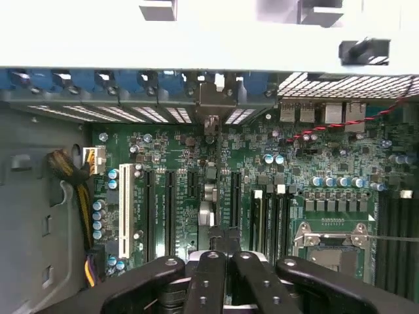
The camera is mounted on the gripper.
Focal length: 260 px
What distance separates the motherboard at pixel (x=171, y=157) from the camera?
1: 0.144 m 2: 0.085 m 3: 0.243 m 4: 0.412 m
3
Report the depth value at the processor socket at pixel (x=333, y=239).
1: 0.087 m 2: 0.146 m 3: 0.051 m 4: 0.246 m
4
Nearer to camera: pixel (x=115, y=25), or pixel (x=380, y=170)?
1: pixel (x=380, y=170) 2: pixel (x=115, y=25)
2
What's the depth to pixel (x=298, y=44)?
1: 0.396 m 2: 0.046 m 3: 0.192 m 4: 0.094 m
4
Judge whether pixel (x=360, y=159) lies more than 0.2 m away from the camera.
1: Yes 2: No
1
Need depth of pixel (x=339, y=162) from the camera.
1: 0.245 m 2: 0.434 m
1
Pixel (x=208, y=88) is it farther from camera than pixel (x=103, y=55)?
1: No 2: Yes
2
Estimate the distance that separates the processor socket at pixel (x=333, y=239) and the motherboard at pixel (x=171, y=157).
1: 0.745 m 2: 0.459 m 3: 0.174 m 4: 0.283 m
3
